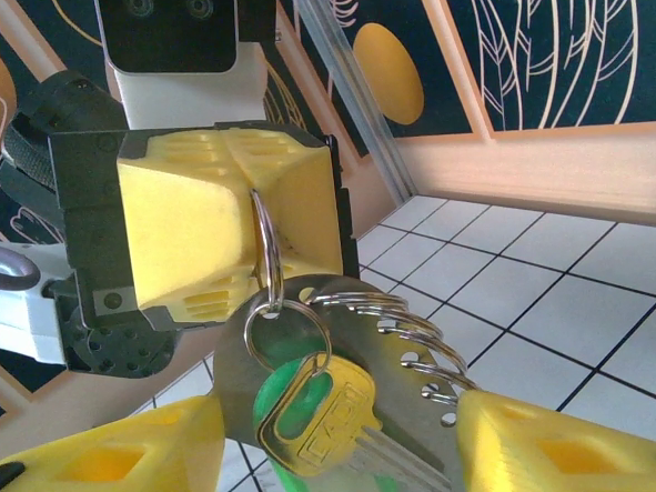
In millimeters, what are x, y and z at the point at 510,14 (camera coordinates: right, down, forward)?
(207, -262, 497)

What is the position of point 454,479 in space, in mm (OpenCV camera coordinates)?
(28, 52, 96)

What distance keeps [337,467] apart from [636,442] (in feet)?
0.191

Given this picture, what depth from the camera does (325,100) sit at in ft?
2.700

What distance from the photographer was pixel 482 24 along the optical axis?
21.08 inches

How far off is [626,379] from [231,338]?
0.382 meters

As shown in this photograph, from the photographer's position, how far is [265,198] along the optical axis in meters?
0.082

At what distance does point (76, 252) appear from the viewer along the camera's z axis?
0.473 ft

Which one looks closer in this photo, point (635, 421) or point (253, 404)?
point (253, 404)

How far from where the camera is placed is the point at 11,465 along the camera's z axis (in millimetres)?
63

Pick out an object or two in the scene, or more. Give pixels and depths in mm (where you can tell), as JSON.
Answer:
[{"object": "key", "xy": [319, 417], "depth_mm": 93}, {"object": "keyring", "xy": [271, 267]}, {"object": "small ring", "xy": [289, 328]}]

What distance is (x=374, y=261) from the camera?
0.730 metres

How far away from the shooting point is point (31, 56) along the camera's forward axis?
626 millimetres

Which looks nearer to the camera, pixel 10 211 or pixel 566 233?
pixel 566 233

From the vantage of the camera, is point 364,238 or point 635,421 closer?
point 635,421

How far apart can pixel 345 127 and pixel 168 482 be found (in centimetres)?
82.8

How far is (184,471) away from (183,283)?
0.035 m

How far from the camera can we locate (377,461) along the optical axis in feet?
0.316
